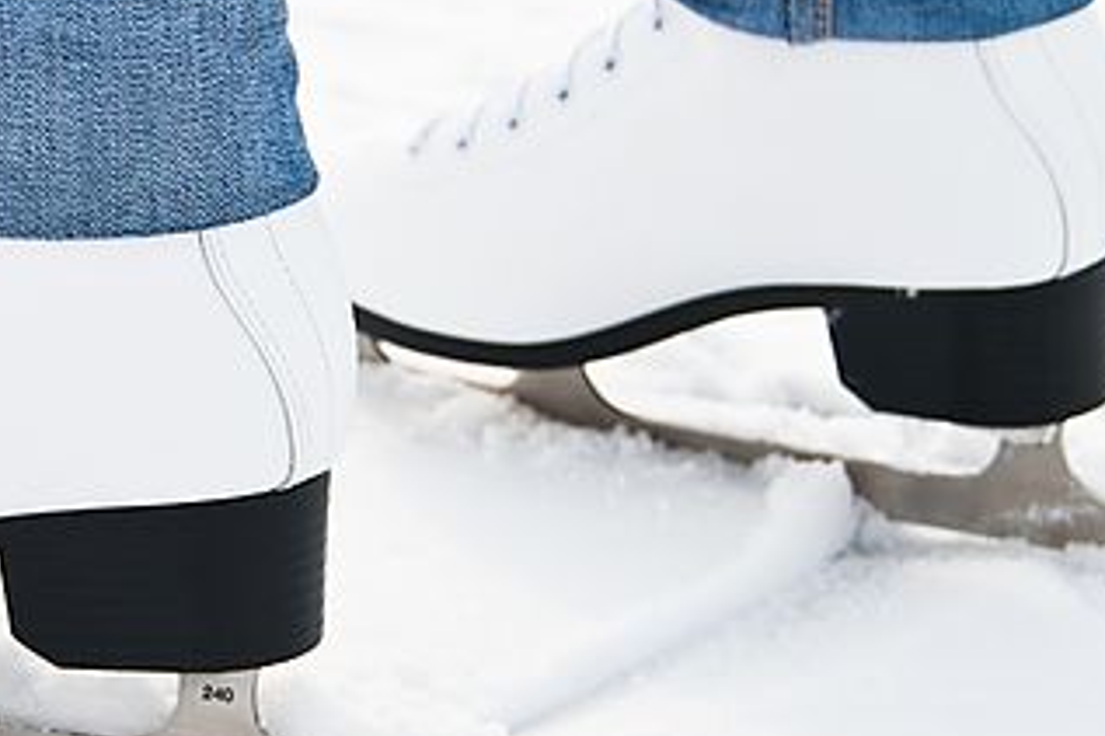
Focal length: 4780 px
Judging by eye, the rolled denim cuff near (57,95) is 117.2 cm from the camera.
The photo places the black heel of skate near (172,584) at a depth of 121.5 cm.
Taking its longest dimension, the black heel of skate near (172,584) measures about 8.0 cm.
